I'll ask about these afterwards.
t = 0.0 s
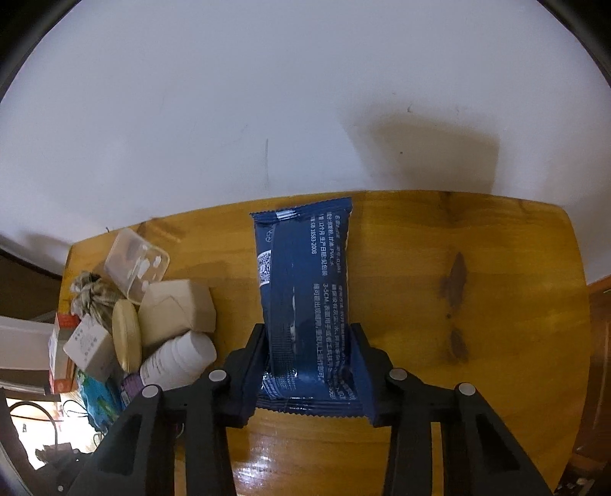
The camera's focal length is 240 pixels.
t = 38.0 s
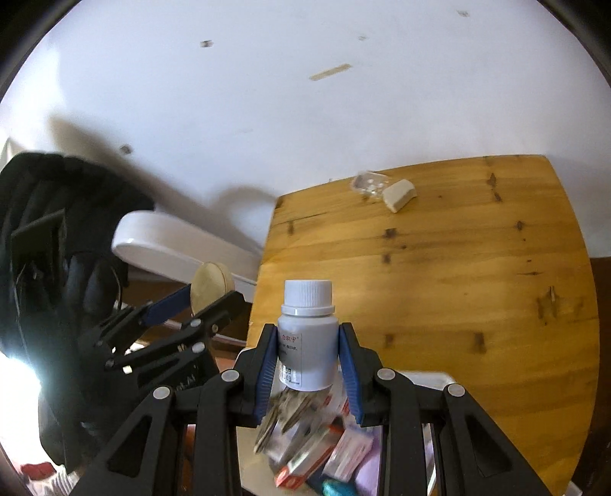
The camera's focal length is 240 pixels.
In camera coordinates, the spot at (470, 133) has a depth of 294 mm.
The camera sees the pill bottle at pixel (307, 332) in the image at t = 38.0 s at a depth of 104 mm.
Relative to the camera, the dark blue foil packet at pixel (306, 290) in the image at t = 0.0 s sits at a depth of 109 mm.
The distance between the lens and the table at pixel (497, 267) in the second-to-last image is 121 mm.
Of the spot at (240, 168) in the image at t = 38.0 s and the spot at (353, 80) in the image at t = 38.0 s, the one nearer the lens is the spot at (353, 80) in the image at t = 38.0 s.
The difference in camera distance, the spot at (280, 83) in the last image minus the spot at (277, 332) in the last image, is 177 mm.
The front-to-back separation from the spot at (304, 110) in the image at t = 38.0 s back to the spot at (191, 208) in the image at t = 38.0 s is 345 mm.
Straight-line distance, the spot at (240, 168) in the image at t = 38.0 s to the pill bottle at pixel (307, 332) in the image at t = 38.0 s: 496 mm.
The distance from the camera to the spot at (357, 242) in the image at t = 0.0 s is 136 mm.
